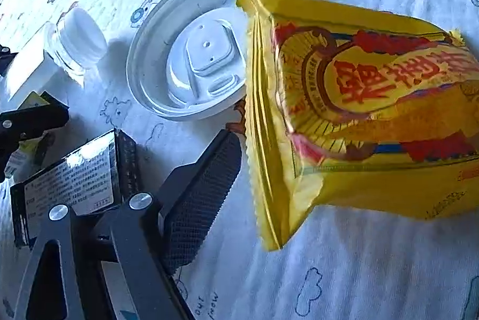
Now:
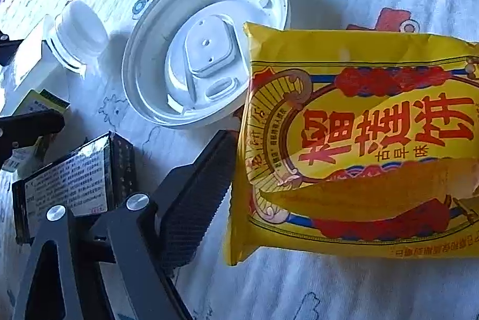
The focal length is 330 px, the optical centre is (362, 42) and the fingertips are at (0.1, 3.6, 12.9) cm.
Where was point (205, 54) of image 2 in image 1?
[206, 54]
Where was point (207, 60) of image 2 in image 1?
[208, 59]
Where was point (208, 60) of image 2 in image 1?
[209, 60]
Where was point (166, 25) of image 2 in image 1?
[167, 31]
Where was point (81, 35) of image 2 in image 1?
[83, 39]
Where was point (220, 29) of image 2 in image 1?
[220, 32]
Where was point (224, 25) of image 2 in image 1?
[223, 29]
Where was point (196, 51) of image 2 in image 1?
[197, 52]
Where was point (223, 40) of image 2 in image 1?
[223, 41]
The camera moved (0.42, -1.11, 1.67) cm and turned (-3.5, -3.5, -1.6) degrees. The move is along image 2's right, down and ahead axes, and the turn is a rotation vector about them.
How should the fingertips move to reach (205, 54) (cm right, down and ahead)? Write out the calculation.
In image 1: (206, 54)
Lens distortion: large, but it has little effect on this depth
Without the rotation = (206, 54) rotated by (3.5, 3.5, 1.6) degrees = (230, 30)
Disparity in x = 230 - 205 = 25 px
Pixels from centre = 230 - 362 = -132 px
Depth = (focal length * move right - pixels from centre * move ahead) / disparity = (330 * 0.42 - (-132) * 1.67) / 25 = (138.6 - (-220.44)) / 25 = 359.04 / 25 = 14.4 cm
Right of the camera: about -7.4 cm
Down from the camera: about 0.6 cm
Offset = (right, down, depth) - fingertips = (-7.4, 0.6, 14.4) - (0.1, 3.6, 12.9) = (-7.5, -3.0, 1.5) cm
Would closing now pinch that exact spot? no
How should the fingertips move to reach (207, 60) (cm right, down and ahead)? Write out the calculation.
In image 1: (208, 59)
Lens distortion: large, but it has little effect on this depth
Without the rotation = (208, 59) rotated by (3.5, 3.5, 1.6) degrees = (232, 35)
Disparity in x = 232 - 207 = 25 px
Pixels from centre = 232 - 362 = -130 px
Depth = (focal length * move right - pixels from centre * move ahead) / disparity = (330 * 0.42 - (-130) * 1.67) / 25 = (138.6 - (-217.1)) / 25 = 355.7 / 25 = 14.2 cm
Right of the camera: about -7.2 cm
Down from the camera: about 0.8 cm
Offset = (right, down, depth) - fingertips = (-7.2, 0.8, 14.2) - (0.1, 3.6, 12.9) = (-7.3, -2.8, 1.3) cm
Would closing now pinch that exact spot? no
